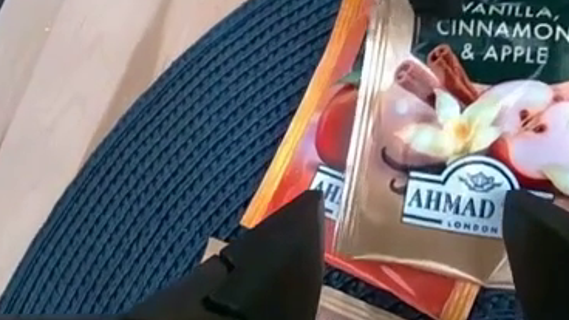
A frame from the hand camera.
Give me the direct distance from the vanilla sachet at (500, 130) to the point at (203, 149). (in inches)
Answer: 3.7 inches.
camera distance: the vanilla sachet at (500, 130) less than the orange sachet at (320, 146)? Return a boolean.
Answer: True
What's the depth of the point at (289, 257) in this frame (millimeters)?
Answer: 78 millimeters.
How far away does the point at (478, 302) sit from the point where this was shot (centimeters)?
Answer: 10.7 centimeters.
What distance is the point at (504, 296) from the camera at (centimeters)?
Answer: 10.4 centimeters.
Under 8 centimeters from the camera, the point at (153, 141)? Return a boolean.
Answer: False
